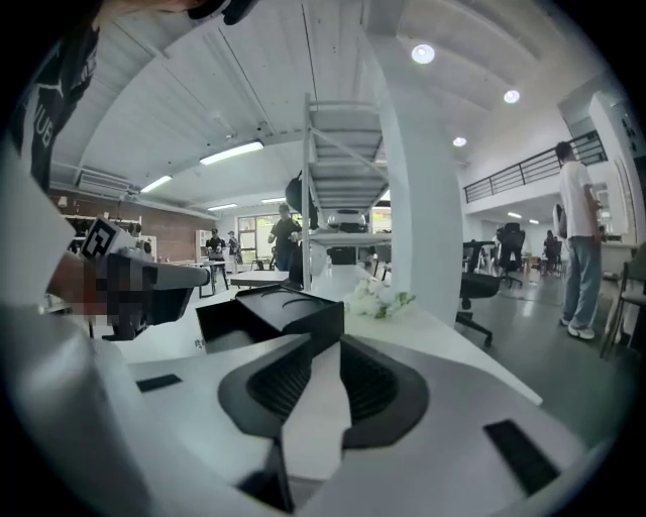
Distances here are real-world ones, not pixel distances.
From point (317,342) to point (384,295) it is 21.3 centimeters.
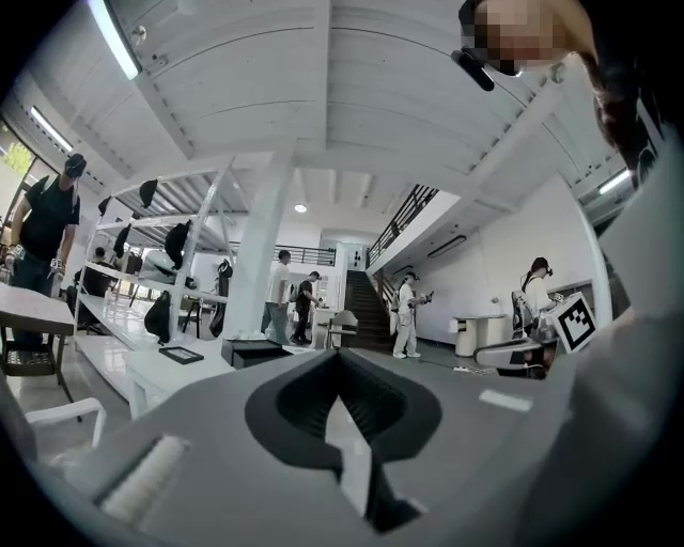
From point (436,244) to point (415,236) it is 99.9 centimeters.
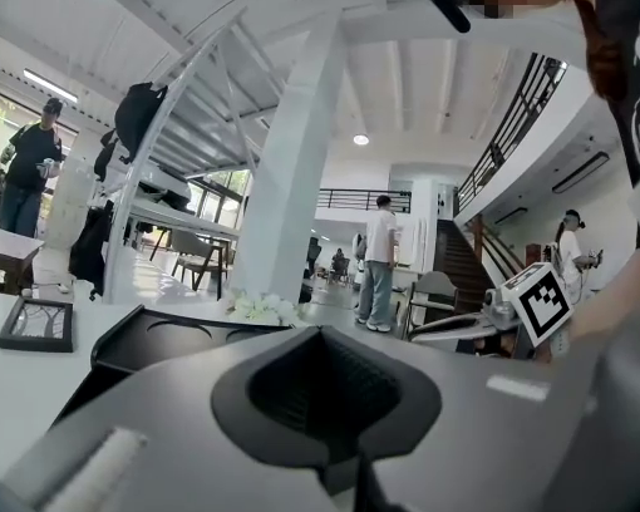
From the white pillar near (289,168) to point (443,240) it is 229.9 centimeters.
